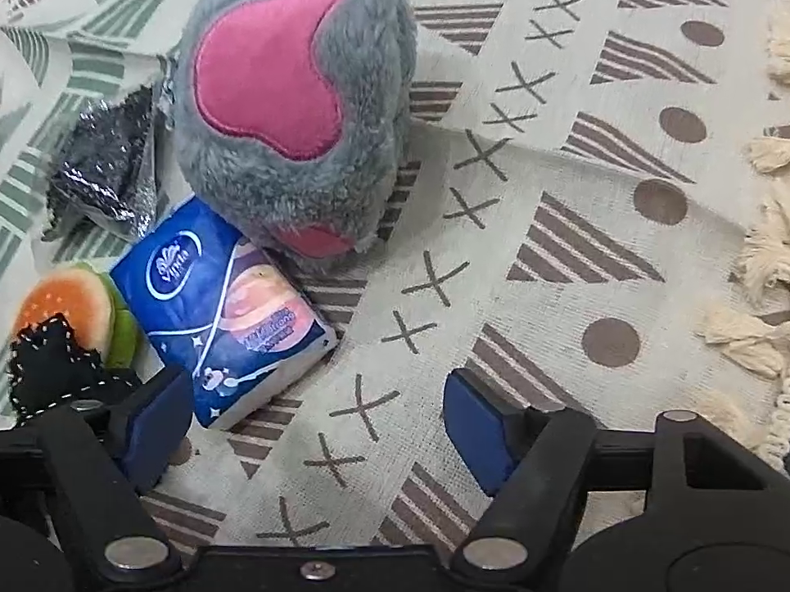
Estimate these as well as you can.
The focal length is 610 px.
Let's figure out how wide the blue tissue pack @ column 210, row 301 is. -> 5cm
